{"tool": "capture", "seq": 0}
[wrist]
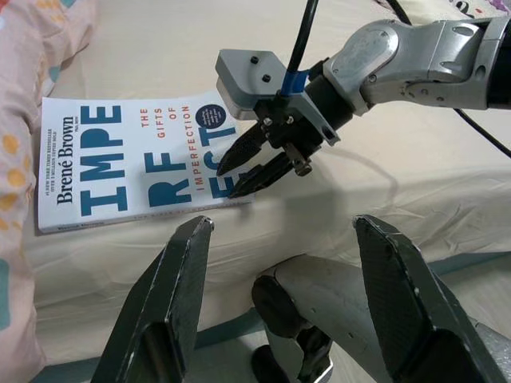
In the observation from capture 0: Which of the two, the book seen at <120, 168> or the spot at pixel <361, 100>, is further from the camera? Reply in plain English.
The book seen at <120, 168>, I'd say.
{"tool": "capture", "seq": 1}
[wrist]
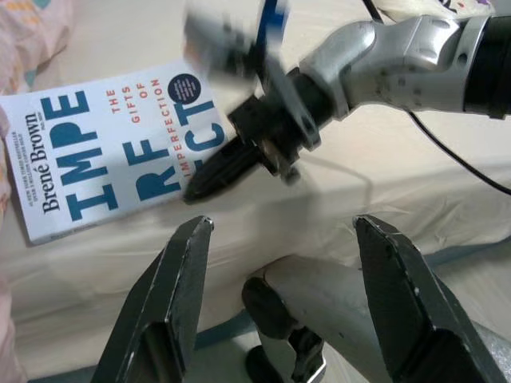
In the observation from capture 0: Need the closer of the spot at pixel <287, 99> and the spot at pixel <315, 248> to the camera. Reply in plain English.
It looks like the spot at pixel <287, 99> is nearer.
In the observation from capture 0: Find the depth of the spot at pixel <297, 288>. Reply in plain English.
The camera is 38.4 cm from the spot at pixel <297, 288>.
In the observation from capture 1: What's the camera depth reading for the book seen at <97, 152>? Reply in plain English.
Its depth is about 30.6 cm.
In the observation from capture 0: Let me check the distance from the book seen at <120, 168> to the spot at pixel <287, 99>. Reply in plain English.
Around 17.3 cm.
